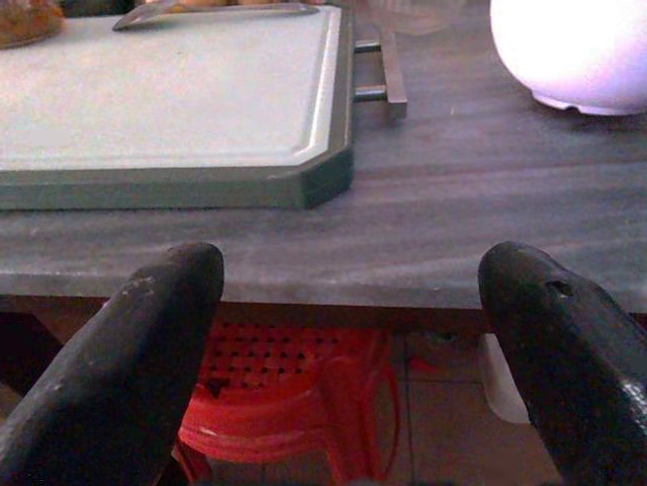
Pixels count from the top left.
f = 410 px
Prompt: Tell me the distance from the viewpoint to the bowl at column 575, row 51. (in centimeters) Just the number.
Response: 18.1

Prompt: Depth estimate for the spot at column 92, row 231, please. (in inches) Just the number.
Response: 7.4

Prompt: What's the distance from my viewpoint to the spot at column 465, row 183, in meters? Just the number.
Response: 0.202

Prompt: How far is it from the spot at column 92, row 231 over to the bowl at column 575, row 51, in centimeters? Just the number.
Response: 23.5

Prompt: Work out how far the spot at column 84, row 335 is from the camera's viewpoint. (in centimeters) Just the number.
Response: 6.2

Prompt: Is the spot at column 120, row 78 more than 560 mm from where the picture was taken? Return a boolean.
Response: False

